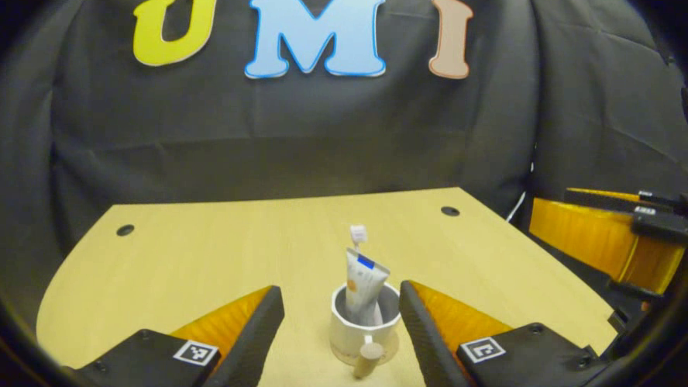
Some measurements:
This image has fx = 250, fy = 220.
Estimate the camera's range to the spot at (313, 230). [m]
0.545 m.
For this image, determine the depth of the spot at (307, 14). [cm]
49.6 cm.
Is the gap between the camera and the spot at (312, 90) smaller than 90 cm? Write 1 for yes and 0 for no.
1
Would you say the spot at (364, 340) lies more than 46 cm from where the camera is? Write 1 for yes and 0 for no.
0
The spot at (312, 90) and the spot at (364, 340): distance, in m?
0.625 m.
